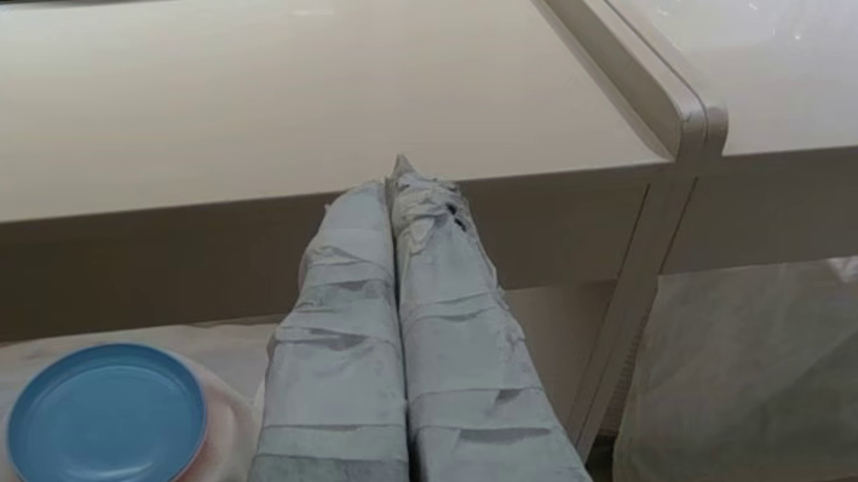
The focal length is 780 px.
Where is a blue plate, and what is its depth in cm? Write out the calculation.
Pixel: (105, 435)
Endpoints: (9, 426), (205, 426)
Size in the image = 205 − 9 = 196 px
Real size ≈ 19.1 cm
Distance from the camera = focal length × real size ÷ size in the image = 780 × 19.1 ÷ 196 = 76.0 cm
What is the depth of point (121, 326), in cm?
45.3
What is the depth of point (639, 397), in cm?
75.6
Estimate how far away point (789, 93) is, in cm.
48.8
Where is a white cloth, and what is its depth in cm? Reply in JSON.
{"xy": [836, 368], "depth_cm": 77.5}
